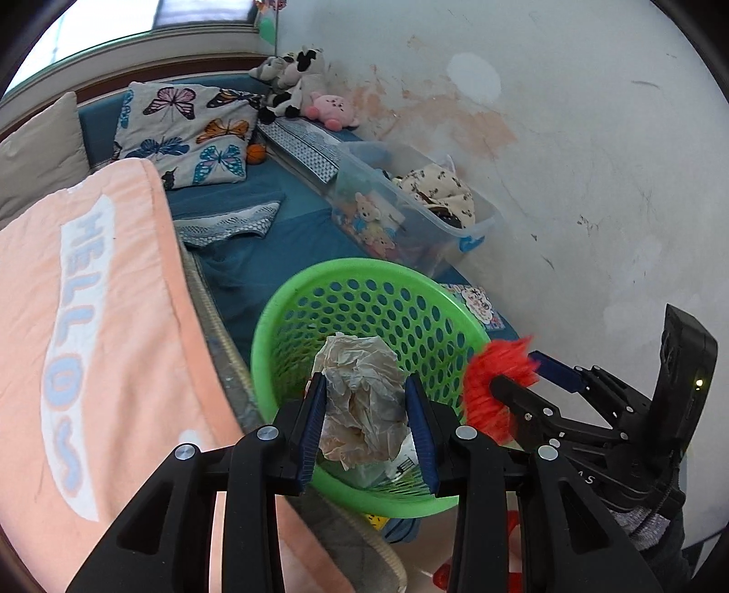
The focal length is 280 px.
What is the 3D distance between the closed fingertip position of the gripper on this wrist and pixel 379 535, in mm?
139

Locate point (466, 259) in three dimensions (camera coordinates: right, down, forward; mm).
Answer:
(341, -167, 876)

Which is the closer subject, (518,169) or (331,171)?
(518,169)

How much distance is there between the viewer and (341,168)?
71.4 centimetres

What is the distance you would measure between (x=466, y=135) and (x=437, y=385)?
2.400ft

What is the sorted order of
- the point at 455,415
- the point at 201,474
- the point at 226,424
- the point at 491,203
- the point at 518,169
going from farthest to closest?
the point at 491,203
the point at 518,169
the point at 226,424
the point at 455,415
the point at 201,474

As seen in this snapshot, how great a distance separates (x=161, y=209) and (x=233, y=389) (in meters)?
0.263

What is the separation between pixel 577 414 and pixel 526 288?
0.492 metres

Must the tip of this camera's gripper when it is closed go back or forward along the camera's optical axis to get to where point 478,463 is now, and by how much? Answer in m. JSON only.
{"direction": "back", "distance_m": 0.067}

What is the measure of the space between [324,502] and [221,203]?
86.9cm

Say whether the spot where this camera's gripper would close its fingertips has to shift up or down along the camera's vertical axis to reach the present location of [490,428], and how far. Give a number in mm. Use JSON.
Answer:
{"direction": "down", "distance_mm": 47}

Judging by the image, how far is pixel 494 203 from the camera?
2.383 feet

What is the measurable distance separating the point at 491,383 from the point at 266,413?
0.159 m

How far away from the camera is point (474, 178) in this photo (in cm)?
73.5

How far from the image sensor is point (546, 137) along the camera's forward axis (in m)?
0.519

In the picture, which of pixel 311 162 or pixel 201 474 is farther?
pixel 311 162

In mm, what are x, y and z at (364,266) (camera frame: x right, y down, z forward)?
(1, -50, 317)

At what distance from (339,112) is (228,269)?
2.402 ft

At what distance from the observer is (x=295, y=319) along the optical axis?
28.9 centimetres

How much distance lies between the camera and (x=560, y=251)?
63.2 cm

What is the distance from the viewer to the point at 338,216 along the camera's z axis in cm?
81.6

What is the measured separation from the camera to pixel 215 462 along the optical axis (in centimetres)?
6.8

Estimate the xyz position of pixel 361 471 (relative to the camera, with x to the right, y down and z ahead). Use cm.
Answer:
(-0.3, 16.7, 25.8)

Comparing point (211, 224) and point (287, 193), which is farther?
point (287, 193)

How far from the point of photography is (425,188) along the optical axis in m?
0.657

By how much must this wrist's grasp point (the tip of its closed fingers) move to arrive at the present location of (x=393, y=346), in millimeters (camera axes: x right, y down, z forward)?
(44, 18, 277)

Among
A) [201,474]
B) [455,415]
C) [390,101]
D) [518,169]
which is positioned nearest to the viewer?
[201,474]
